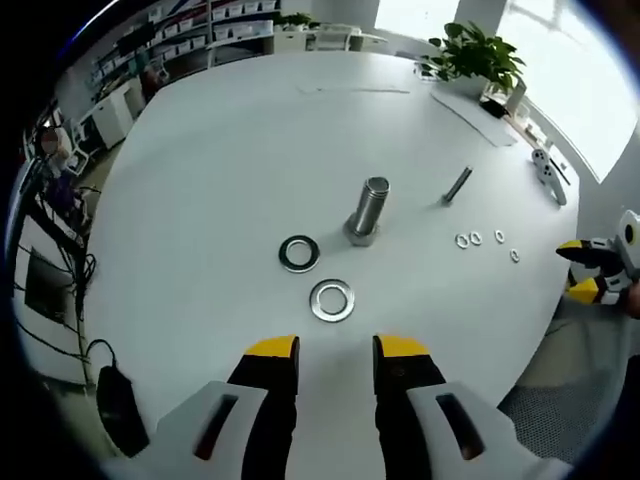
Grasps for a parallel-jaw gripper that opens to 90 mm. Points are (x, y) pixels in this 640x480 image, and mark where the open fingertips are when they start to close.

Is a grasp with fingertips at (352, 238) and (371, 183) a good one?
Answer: Yes

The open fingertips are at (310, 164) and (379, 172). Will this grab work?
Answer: No

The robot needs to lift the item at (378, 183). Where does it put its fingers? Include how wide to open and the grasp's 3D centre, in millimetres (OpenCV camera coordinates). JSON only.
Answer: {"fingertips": [[327, 207], [404, 214]], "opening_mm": 66, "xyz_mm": [28, -26, 169]}

